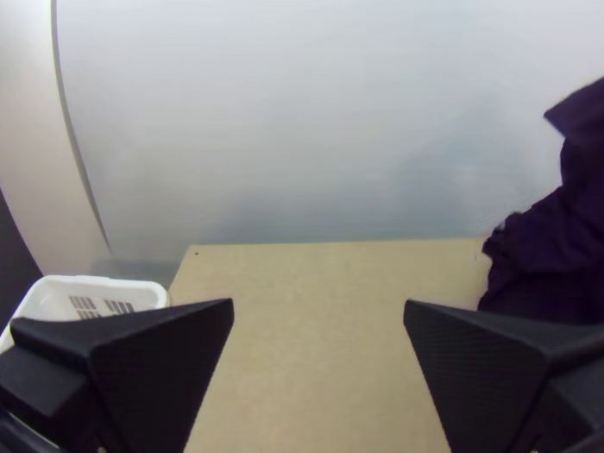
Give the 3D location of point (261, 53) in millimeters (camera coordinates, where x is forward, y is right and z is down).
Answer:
(492, -79, -325)

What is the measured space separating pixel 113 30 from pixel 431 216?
860mm

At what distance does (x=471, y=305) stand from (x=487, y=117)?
404 millimetres

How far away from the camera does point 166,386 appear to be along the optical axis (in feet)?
0.205

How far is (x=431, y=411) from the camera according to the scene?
0.276m

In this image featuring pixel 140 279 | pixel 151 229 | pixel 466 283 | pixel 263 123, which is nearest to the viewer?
pixel 466 283

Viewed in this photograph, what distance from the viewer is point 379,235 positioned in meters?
0.701

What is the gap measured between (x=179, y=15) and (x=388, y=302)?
65.5cm

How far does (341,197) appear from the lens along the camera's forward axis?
25.61 inches

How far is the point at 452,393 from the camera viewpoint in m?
0.068

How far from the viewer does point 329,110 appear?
0.548 m

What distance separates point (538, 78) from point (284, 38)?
56.5cm

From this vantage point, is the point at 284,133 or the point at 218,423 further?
the point at 284,133

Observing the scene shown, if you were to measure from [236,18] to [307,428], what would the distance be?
25.77 inches

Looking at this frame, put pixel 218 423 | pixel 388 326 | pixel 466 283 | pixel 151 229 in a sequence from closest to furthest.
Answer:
pixel 218 423
pixel 388 326
pixel 466 283
pixel 151 229

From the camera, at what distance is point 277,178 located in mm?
633

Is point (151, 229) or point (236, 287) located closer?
point (236, 287)

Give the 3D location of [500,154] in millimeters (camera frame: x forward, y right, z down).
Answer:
(563, 457, -169)

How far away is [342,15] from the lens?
1.451ft

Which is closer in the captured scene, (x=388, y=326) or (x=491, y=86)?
(x=388, y=326)

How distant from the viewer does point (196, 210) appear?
68.7 cm

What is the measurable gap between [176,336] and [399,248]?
0.515 m

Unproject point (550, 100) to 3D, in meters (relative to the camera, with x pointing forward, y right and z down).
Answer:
(0.470, 0.582, -0.305)
